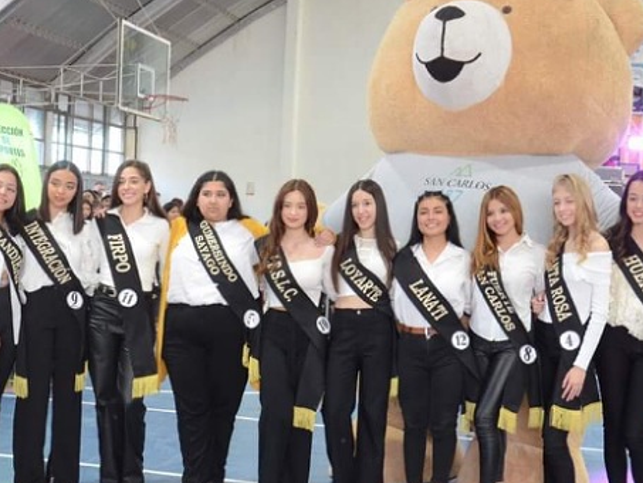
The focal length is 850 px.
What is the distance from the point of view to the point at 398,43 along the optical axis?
4.10m

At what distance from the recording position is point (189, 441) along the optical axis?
3.63 m

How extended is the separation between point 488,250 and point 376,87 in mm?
1212

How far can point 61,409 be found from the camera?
3.70 m

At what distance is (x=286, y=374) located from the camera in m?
3.53

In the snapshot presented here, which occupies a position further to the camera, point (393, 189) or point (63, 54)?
point (63, 54)

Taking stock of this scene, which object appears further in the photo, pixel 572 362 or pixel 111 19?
pixel 111 19

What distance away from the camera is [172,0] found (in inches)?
644

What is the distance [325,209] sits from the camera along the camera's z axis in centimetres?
439

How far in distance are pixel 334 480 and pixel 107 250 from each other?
1381 mm

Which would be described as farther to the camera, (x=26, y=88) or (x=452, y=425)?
(x=26, y=88)

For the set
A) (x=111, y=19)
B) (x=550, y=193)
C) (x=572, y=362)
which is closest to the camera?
(x=572, y=362)

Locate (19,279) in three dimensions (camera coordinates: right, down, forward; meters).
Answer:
(-1.26, 0.16, 3.57)

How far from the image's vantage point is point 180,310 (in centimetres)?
357

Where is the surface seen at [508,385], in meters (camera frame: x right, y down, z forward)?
(0.74, 0.57, 3.33)

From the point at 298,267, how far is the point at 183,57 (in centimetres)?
1604

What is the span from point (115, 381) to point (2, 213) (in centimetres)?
86

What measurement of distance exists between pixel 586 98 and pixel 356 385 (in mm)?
1655

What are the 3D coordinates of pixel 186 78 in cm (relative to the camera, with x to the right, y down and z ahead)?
(-301, -363, 1899)

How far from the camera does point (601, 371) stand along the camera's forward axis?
3.27 m

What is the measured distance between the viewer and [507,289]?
11.0 ft

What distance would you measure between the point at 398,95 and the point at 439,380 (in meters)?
1.42

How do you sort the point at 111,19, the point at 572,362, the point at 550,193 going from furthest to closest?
the point at 111,19, the point at 550,193, the point at 572,362
